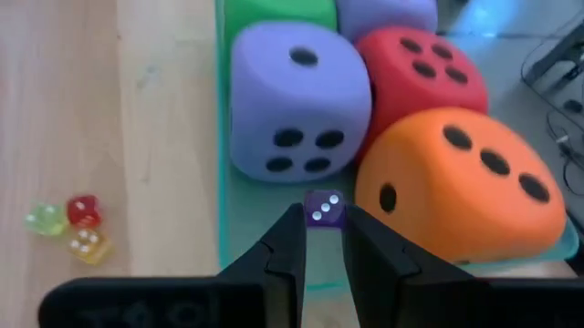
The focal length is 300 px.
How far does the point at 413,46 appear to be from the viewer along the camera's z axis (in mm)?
202

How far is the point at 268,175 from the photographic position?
0.20 meters

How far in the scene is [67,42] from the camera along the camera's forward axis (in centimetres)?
25.0

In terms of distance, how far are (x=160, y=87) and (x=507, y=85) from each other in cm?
241.5

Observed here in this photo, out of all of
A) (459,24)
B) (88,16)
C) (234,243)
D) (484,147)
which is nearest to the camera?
(484,147)

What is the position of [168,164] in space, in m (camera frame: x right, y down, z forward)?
(-0.087, -0.001, 0.205)

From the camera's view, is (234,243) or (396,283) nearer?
(396,283)

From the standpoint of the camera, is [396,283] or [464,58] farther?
[464,58]

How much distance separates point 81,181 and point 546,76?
2.99 meters

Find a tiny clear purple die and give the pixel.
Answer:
[325,209]

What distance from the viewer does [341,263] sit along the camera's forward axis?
0.627 feet

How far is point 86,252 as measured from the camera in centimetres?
15.2

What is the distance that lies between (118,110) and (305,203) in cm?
18.9

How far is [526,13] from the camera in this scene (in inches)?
111.49

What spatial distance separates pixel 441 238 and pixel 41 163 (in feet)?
0.78

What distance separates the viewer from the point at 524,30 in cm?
259.2

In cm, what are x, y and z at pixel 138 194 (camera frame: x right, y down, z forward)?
(-10.0, 1.8, 18.8)

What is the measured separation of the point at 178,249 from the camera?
0.17 metres
